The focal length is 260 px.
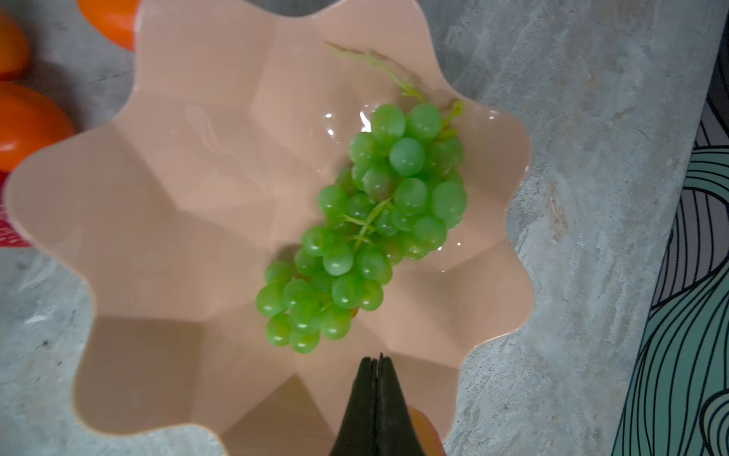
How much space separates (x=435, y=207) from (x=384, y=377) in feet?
0.256

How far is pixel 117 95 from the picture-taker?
6.18 inches

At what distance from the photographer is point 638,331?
28.6cm

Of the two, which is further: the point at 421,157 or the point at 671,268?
the point at 671,268

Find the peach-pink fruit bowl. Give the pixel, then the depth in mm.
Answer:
(157, 197), 138 mm

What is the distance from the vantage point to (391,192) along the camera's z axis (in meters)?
0.139

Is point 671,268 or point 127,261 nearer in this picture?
point 127,261

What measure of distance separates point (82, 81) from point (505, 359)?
1.237ft

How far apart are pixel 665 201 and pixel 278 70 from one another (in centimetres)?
38.7

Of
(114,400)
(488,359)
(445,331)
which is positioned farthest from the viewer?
(488,359)

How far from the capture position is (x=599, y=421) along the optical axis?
11.49 inches

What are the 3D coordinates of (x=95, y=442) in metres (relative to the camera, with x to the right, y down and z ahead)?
(-0.197, 0.144, 0.183)

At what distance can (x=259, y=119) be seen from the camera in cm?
15.7

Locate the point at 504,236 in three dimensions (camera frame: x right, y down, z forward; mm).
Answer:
(88, 7, 170)

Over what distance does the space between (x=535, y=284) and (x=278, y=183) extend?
0.803 ft

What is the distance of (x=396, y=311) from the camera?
0.197 meters

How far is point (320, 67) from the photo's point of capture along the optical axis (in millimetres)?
143

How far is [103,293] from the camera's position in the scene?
12.6cm
